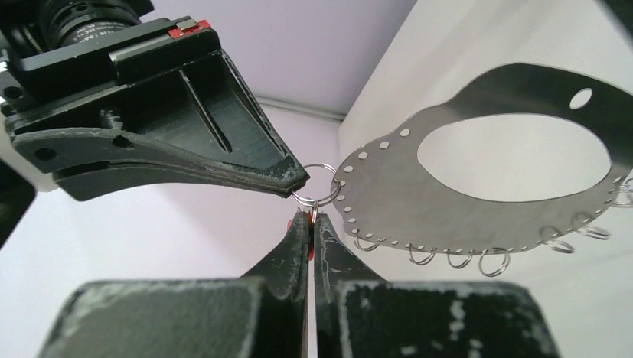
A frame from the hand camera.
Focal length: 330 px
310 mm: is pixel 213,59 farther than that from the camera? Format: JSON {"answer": false}
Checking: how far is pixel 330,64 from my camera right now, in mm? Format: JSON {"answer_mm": 956}
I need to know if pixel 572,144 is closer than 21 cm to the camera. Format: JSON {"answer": false}
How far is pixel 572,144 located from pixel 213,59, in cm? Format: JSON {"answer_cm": 38.3}
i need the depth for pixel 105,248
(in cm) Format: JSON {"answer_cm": 71.5}
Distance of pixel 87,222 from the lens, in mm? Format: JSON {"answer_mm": 729}
